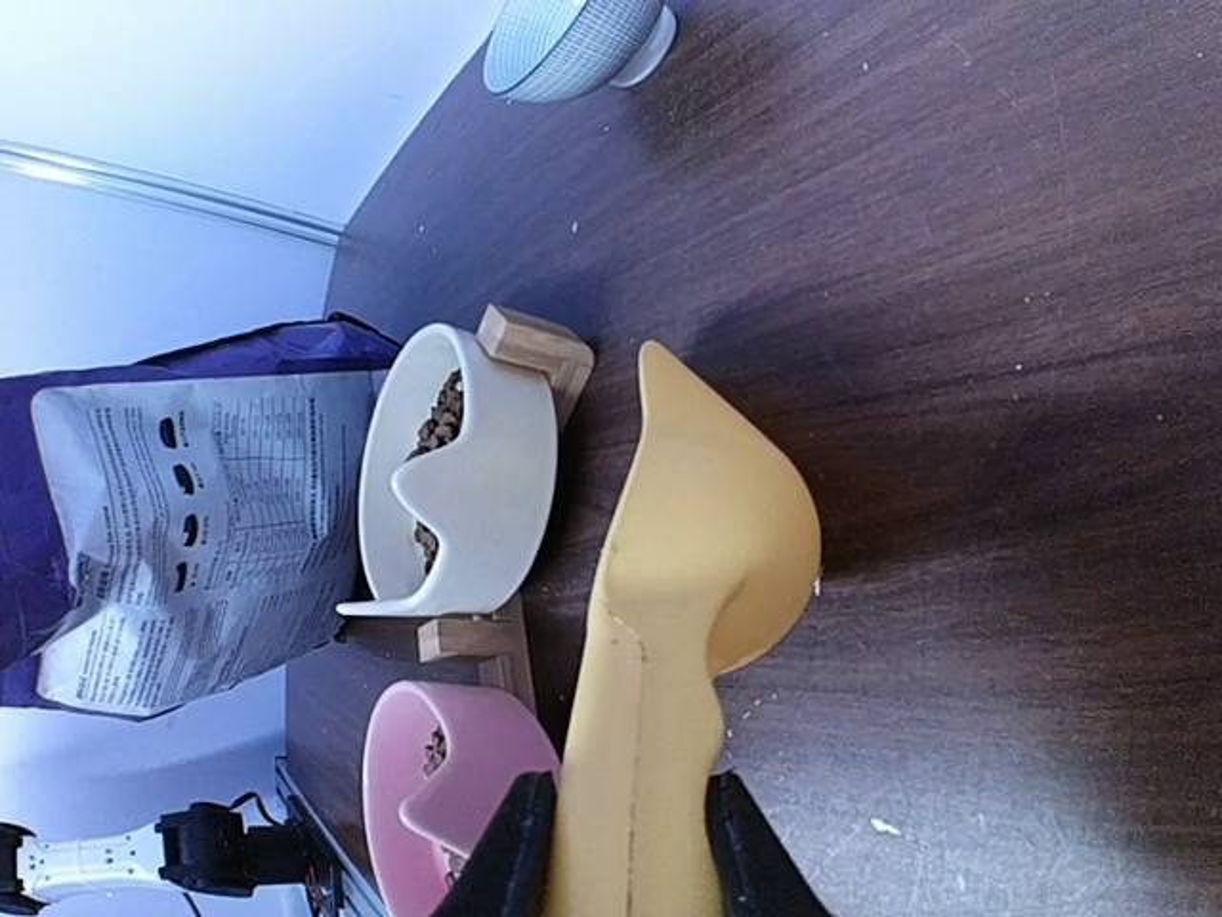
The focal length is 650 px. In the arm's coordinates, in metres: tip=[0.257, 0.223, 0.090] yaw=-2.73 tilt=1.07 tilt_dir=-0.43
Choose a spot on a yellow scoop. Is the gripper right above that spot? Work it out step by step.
Yellow scoop: at (707, 574)
Going straight down, the gripper lands at: (887, 733)
Offset right in the image ≈ 0.000 m
Offset up in the image ≈ 0.038 m
Image right, in the arm's axes = (cos(yaw), sin(yaw)) = (cos(-2.73), sin(-2.73)) = (-0.916, -0.400)
Image up, in the arm's axes = (-sin(yaw), cos(yaw)) = (0.400, -0.916)
Move = offset right × image right + offset up × image up = 0.000 × (-0.916, -0.400) + 0.038 × (0.400, -0.916) = (0.015, -0.035) m
New position = tip + move = (0.257, 0.223) + (0.015, -0.035) = (0.272, 0.188) m
Length of the move = √(0.015² + (-0.035)²) = 0.038 m
Lined up (within 0.02 m)? 0.038 ≥ 0.02, so no
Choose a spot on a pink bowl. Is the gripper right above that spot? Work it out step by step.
Pink bowl: at (417, 812)
Going straight down, the gripper lands at: (887, 733)
Offset right in the image ≈ -0.109 m
Offset up in the image ≈ -0.027 m
Image right, in the arm's axes = (cos(yaw), sin(yaw)) = (cos(-2.73), sin(-2.73)) = (-0.916, -0.400)
Image up, in the arm's axes = (-sin(yaw), cos(yaw)) = (0.400, -0.916)
Move = offset right × image right + offset up × image up = -0.109 × (-0.916, -0.400) + (-0.027) × (0.400, -0.916) = (0.089, 0.068) m
New position = tip + move = (0.257, 0.223) + (0.089, 0.068) = (0.346, 0.291) m
Length of the move = √(0.089² + 0.068²) = 0.112 m
Lined up (within 0.02 m)? 0.112 ≥ 0.02, so no
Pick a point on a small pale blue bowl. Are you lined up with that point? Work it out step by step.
Small pale blue bowl: at (554, 48)
Going straight down, the gripper lands at: (887, 733)
Offset right in the image ≈ -0.061 m
Offset up in the image ≈ 0.244 m
Image right, in the arm's axes = (cos(yaw), sin(yaw)) = (cos(-2.73), sin(-2.73)) = (-0.916, -0.400)
Image up, in the arm's axes = (-sin(yaw), cos(yaw)) = (0.400, -0.916)
Move = offset right × image right + offset up × image up = -0.061 × (-0.916, -0.400) + 0.244 × (0.400, -0.916) = (0.153, -0.199) m
New position = tip + move = (0.257, 0.223) + (0.153, -0.199) = (0.410, 0.024) m
Length of the move = √(0.153² + (-0.199)²) = 0.251 m
Lined up (within 0.02 m)? 0.251 ≥ 0.02, so no
